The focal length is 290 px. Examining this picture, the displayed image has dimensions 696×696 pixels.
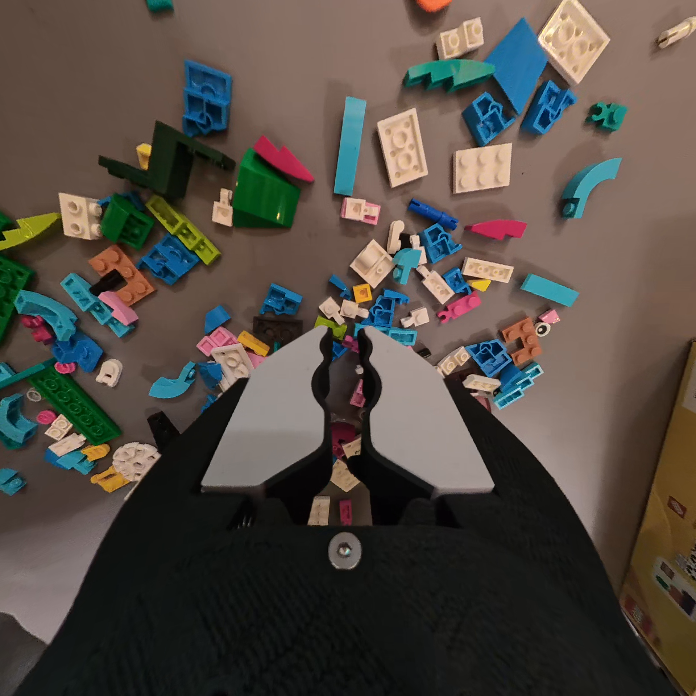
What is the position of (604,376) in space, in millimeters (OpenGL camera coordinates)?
(153, -17, -174)

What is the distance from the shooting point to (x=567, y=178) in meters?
0.133

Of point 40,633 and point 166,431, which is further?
point 40,633

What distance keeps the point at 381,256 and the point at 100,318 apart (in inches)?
5.34

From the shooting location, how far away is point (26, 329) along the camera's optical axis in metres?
0.143

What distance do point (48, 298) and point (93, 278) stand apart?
0.023 m

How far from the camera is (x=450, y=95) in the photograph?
0.390 feet

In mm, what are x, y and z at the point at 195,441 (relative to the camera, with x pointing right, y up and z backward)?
(-39, -24, -74)

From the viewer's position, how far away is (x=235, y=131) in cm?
11.9

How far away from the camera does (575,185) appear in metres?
0.129

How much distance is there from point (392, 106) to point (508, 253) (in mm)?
84

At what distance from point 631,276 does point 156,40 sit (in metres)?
0.235

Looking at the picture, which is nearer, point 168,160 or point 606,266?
point 168,160

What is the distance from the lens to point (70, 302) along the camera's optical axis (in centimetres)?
14.0

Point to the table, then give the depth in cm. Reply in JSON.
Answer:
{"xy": [301, 56], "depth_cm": 11.2}

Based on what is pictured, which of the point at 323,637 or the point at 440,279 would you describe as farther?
the point at 440,279

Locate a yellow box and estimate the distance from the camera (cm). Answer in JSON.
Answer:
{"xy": [674, 489], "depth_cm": 19.3}

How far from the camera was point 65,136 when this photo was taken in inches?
4.57

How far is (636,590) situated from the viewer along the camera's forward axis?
240mm
